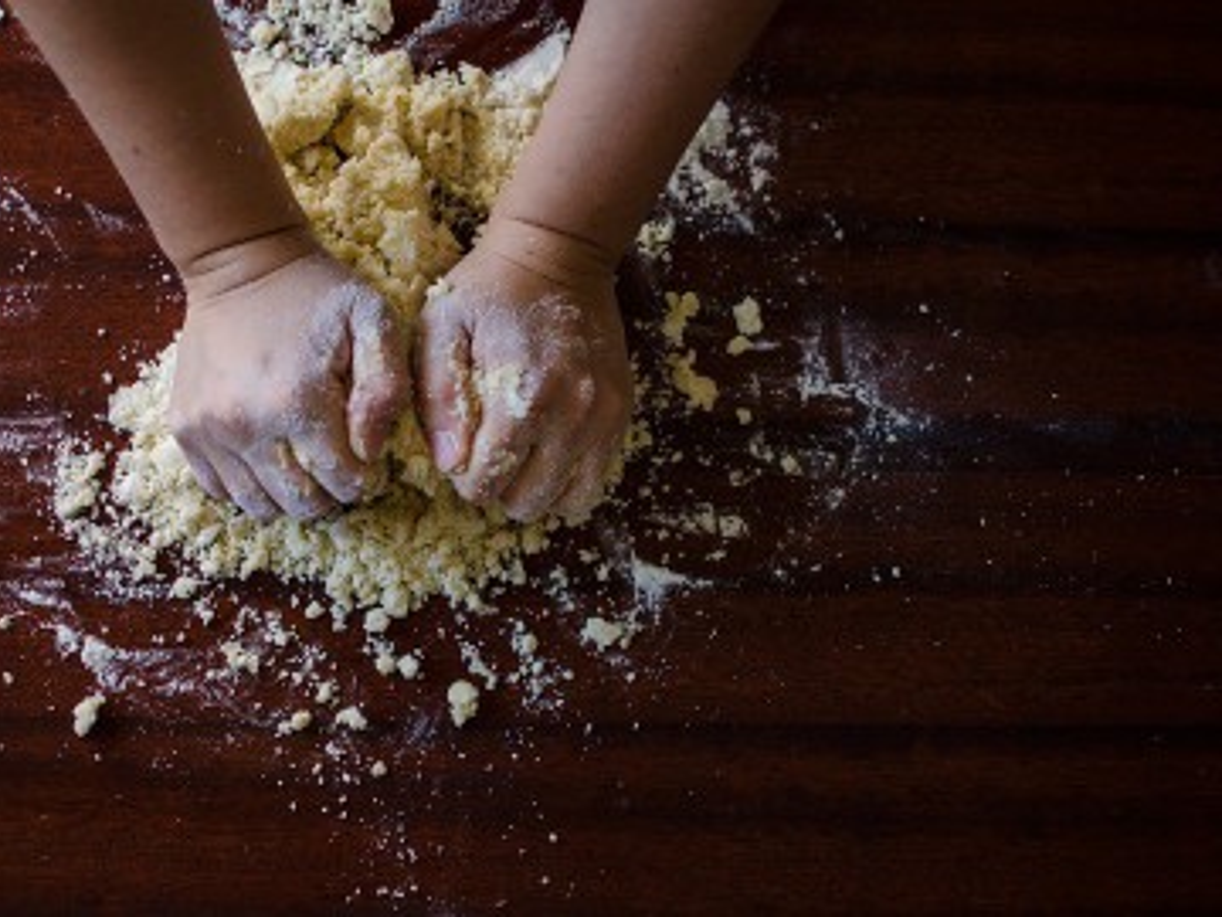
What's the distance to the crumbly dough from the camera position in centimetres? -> 81.6 cm
